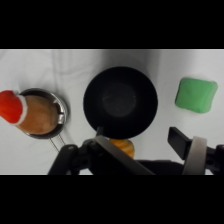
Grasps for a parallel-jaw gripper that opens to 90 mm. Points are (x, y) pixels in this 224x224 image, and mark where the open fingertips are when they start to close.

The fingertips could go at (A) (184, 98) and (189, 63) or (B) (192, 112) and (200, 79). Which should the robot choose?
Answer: B

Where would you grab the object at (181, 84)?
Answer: [[189, 111], [203, 79]]

